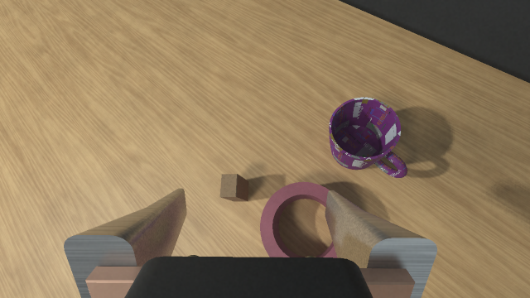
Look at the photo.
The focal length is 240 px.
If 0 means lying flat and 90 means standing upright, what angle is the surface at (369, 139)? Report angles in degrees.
0

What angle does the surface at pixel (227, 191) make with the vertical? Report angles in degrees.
90

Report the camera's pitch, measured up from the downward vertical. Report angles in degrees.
22

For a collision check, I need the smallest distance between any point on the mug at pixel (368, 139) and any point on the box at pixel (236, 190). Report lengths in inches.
5.0

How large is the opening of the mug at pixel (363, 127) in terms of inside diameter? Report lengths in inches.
2.9

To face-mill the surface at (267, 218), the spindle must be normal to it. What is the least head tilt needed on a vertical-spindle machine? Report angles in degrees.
1

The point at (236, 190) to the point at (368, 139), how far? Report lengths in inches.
7.8

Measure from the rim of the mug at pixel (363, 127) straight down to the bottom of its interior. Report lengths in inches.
2.7

